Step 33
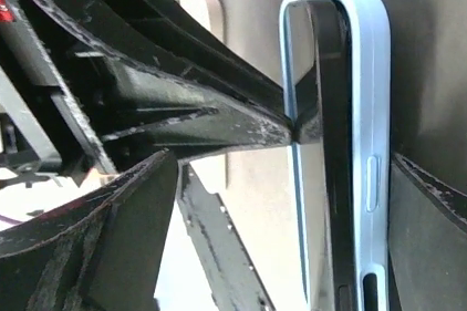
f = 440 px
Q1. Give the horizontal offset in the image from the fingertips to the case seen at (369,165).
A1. Right 1.1 in.

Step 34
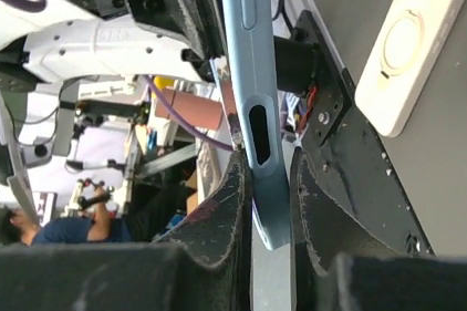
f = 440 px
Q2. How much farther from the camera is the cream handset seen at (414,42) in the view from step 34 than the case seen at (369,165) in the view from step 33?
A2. 8.6 in.

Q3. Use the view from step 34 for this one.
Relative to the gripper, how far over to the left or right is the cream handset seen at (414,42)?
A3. Right 4.1 in.

